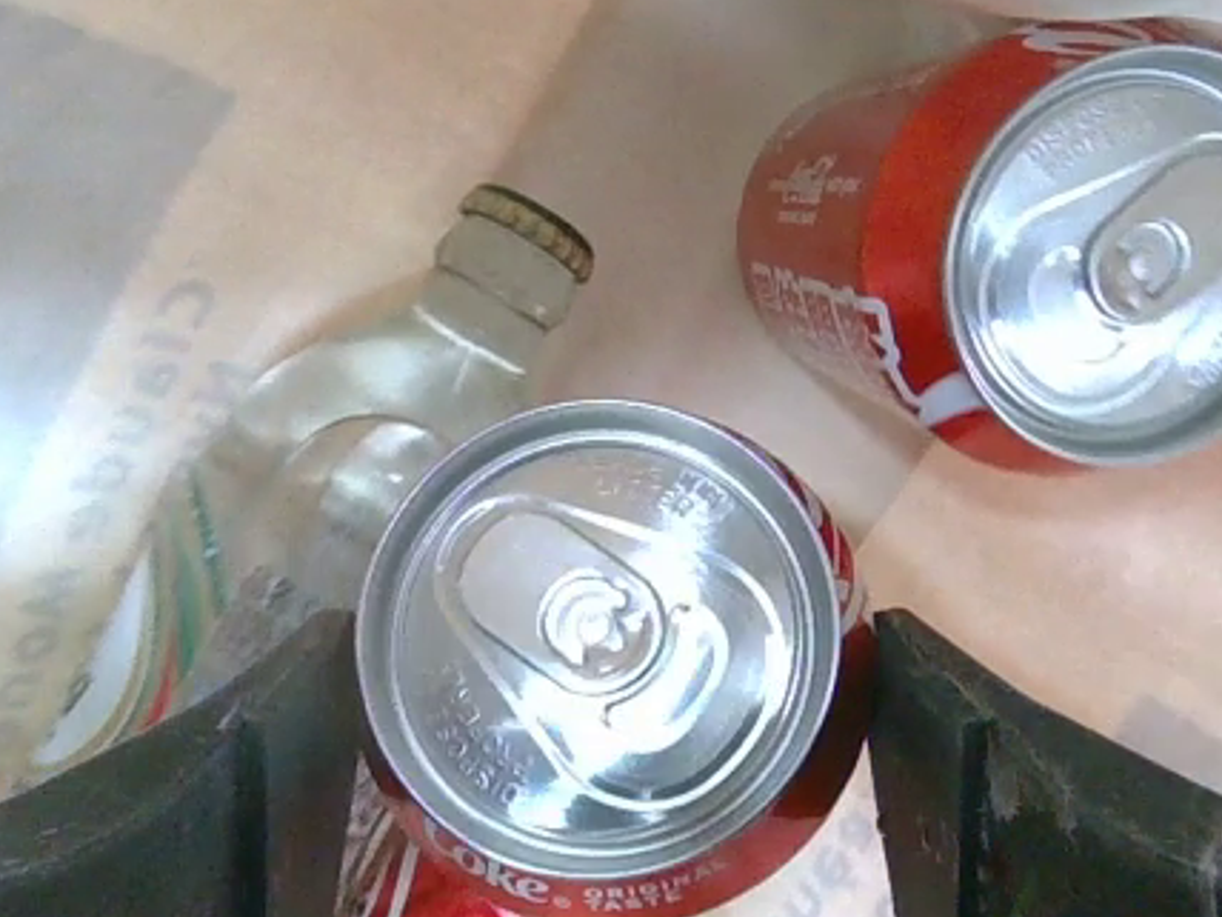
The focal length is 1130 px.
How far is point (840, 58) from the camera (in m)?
0.229
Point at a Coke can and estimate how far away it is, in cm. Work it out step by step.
Pixel: (1052, 241)
Edges: (1032, 27), (1044, 467)
Size in pixels = √((1044 − 1032)² + (467 − 27)²) = 440 px
Physical size ≈ 5.9 cm
Depth = focal length × physical size / size in pixels = 1130 × 5.9 / 440 = 15.2 cm
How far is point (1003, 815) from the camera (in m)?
0.092
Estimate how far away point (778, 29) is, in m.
0.229
